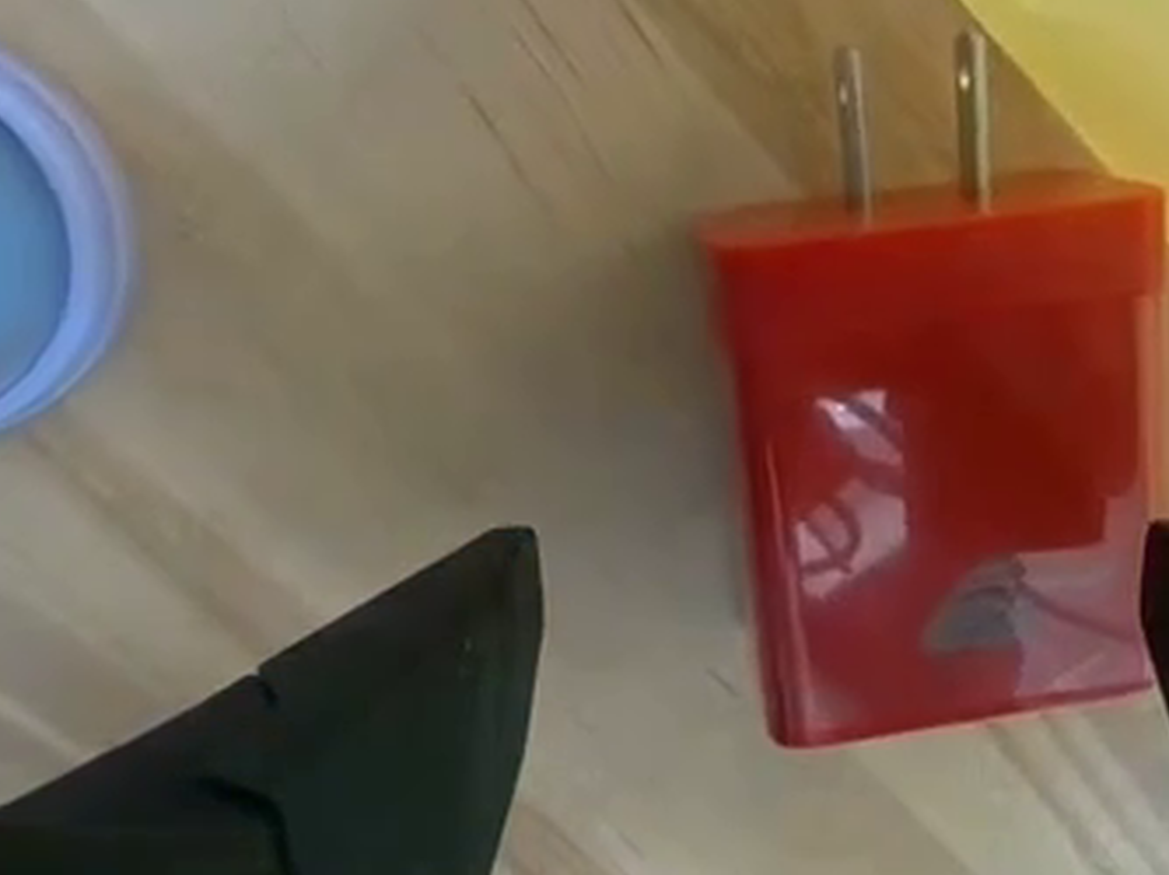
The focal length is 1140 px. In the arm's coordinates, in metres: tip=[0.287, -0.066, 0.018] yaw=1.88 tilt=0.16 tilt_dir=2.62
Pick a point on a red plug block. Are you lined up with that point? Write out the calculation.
Red plug block: pixel (946, 456)
Going straight down, the gripper lands at: (859, 552)
Gap right in the picture: about 0.008 m
Gap up in the picture: about 0.009 m
Picture right, in the arm's axes = (cos(yaw), sin(yaw)) = (cos(1.88), sin(1.88)) = (-0.304, 0.953)
Picture up, in the arm's axes = (-sin(yaw), cos(yaw)) = (-0.953, -0.304)
Move = gap right * picture right + gap up * picture up = 0.008 * (-0.304, 0.953) + 0.009 * (-0.953, -0.304) = (-0.011, 0.005) m
Goal = tip + move = (0.287, -0.066) + (-0.011, 0.005) = (0.276, -0.061) m
Distance to move = sqrt((-0.011)^2 + 0.005^2) = 0.012 m
Lined up (within 0.02 m)? 0.012 < 0.02, so yes
